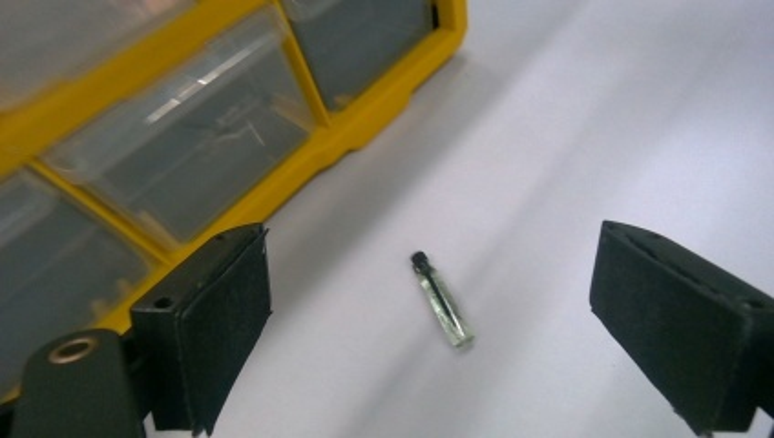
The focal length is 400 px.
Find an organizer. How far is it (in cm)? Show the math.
Position in the image: (183, 146)
Edges: (108, 202), (293, 78)
Span in pixels = sqrt((293 - 108)**2 + (202 - 78)**2) = 223 px
True span ~ 11.0 cm
Depth = focal length * true span / span in pixels = 400 * 11.0 / 223 = 19.7 cm
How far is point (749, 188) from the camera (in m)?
0.194
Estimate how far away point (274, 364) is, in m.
0.194
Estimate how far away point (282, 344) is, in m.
0.199
